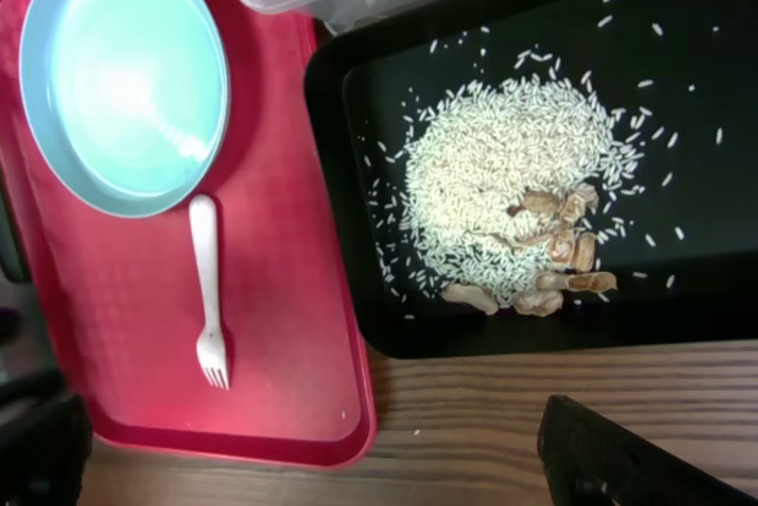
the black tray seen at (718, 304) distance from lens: 240 mm
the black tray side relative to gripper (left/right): Right
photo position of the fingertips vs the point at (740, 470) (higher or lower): Higher
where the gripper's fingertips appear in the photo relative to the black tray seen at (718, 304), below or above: Below
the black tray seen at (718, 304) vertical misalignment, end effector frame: Down: 57 mm
